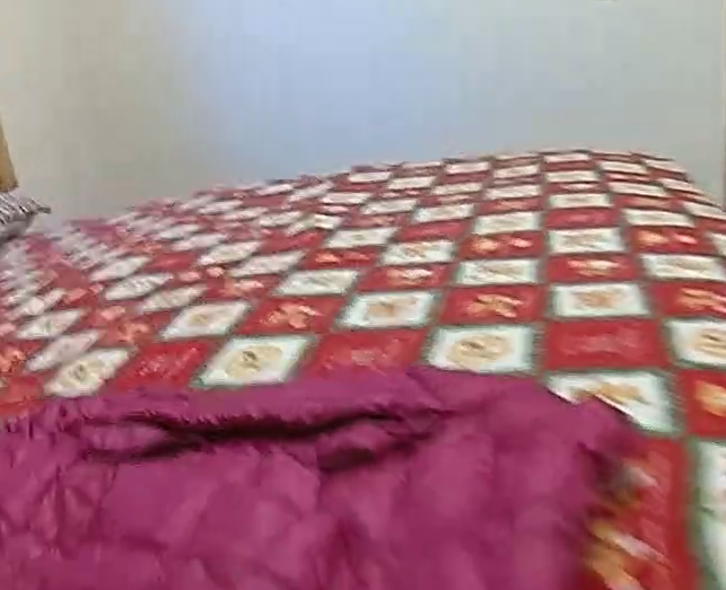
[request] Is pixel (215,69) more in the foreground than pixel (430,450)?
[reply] Nope.
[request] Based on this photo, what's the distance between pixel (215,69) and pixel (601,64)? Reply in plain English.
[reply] Just about 1.29 m.
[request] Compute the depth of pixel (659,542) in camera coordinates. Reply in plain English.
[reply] About 0.30 m from the camera.
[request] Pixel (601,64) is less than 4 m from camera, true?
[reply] Yep.
